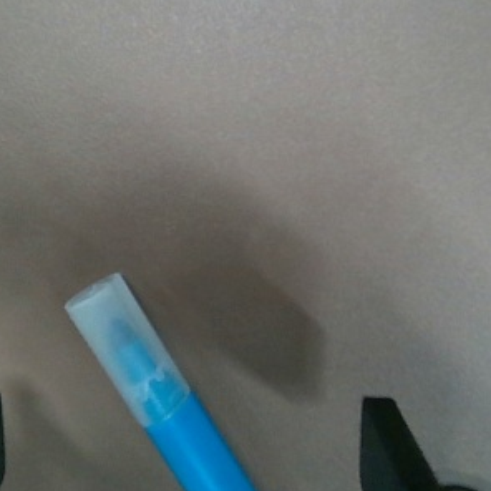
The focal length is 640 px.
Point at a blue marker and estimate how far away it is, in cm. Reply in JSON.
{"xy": [183, 442], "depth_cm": 16.0}
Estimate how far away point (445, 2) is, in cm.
15.2
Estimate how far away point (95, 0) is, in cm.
15.1
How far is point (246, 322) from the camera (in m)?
0.165
